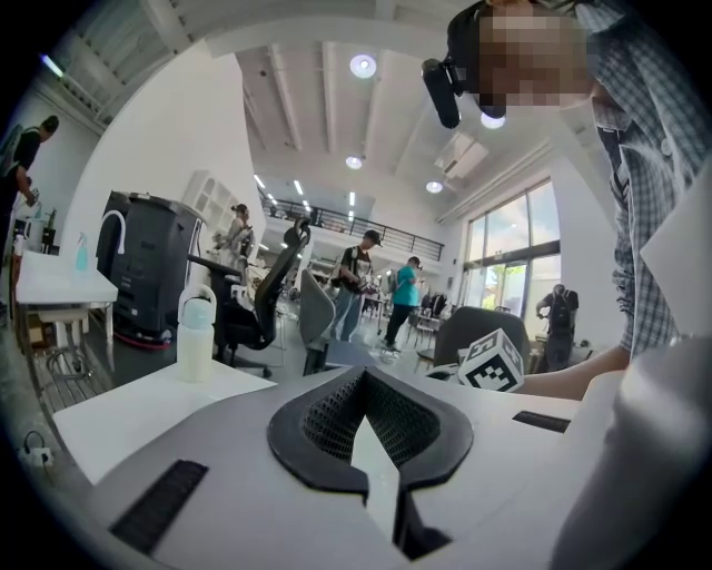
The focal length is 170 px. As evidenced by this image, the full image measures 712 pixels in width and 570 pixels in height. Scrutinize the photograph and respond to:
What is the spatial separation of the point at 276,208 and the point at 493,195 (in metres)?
7.560

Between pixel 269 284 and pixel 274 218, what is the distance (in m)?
6.074

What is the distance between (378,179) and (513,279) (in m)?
5.458

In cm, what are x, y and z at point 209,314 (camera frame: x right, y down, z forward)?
(-34.1, 6.7, 30.5)

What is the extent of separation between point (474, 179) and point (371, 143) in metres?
3.691

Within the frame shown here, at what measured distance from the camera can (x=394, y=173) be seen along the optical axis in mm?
5668

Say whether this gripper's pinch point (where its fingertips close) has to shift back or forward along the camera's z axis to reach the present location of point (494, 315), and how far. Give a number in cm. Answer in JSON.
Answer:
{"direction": "forward", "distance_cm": 46.7}

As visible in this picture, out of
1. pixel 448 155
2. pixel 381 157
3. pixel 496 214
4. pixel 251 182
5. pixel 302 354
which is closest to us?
pixel 302 354

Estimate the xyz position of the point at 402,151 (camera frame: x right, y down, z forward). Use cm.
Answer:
(143.9, -457.1, 481.7)

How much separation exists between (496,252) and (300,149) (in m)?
7.686

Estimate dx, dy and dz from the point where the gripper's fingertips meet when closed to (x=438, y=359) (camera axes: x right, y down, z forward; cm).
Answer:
(36.8, 30.1, 61.6)

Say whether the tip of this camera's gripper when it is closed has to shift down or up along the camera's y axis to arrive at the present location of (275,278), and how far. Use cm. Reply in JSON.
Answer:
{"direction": "up", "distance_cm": 8.6}

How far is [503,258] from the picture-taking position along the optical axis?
3.782m

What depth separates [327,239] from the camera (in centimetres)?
562.8

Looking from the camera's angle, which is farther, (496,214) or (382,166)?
(382,166)

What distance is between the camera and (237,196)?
2.530m

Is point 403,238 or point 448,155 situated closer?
point 448,155

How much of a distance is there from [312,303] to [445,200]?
713.2 cm

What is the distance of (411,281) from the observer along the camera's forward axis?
259.3cm

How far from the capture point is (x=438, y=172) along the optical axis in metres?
4.943

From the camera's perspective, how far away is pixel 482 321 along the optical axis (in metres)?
0.608

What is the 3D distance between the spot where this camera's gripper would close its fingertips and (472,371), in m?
0.162

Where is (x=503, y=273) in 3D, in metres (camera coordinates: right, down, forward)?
(3.924, -0.323, 3.808)

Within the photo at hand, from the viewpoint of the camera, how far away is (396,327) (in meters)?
2.659

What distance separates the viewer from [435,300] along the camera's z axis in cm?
538.1

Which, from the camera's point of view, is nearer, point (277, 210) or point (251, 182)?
point (251, 182)

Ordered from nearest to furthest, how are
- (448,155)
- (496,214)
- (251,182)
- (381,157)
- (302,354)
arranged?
(302,354) < (251,182) < (448,155) < (496,214) < (381,157)
